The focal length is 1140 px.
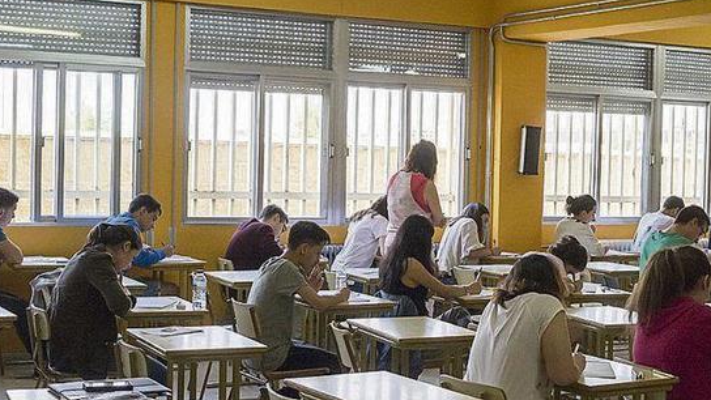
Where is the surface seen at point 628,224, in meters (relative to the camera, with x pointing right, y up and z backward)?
(2.91, -0.26, -12.08)

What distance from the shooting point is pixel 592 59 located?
1168cm

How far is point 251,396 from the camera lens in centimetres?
760

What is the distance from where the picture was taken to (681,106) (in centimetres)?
1240

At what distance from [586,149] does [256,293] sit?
6.41 meters

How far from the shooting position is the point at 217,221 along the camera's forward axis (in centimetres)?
996

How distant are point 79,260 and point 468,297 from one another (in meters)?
2.46

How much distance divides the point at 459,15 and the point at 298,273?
5.22 m

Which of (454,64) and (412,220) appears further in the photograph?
(454,64)

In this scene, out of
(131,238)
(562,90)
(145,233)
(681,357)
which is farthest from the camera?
(562,90)

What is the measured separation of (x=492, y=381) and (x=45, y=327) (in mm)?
2753

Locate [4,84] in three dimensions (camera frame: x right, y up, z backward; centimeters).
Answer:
(-278, 92, -923)

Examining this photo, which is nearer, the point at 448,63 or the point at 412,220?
the point at 412,220

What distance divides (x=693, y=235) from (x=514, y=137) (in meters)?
3.14

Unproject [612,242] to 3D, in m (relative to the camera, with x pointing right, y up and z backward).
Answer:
(2.66, -0.44, -11.72)

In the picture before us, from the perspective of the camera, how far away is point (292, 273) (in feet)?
20.4

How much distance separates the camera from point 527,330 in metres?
4.37

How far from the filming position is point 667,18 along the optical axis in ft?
29.1

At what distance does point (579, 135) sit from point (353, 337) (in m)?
6.62

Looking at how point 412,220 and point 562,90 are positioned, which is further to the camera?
point 562,90

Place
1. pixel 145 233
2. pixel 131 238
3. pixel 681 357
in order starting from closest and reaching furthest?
pixel 681 357
pixel 131 238
pixel 145 233

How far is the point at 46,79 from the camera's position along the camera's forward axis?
935 centimetres

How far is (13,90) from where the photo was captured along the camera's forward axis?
30.4 feet
